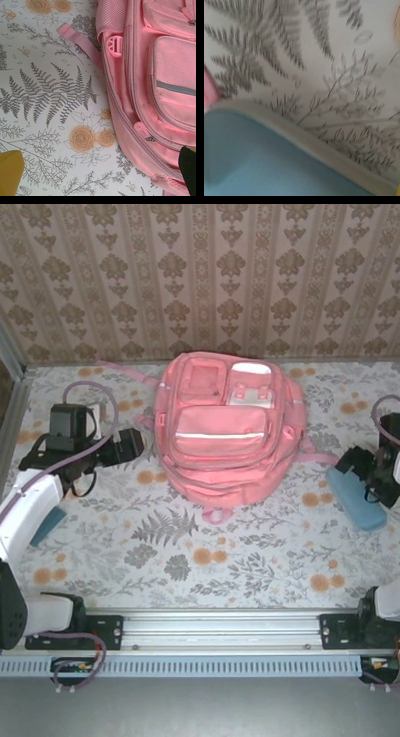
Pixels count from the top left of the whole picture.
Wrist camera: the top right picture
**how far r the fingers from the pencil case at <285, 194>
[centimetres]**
Approximately 1.2 centimetres.

